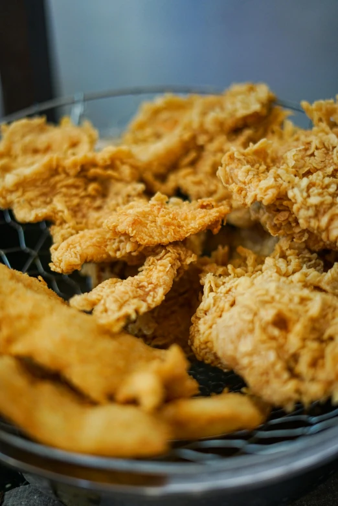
the breaded chicken tender at pixel (x=194, y=137) z distance from camera (mm): 496
distance camera to the point at (x=113, y=417) (mm): 320
the point at (x=182, y=288) z distance from camera (mm): 435
the point at (x=275, y=393) depth (mm): 348
depth to the point at (x=61, y=426) (mm): 322
Euclidean distance the breaded chicken tender at pixel (x=194, y=137) to the point at (x=61, y=426) (mm): 245
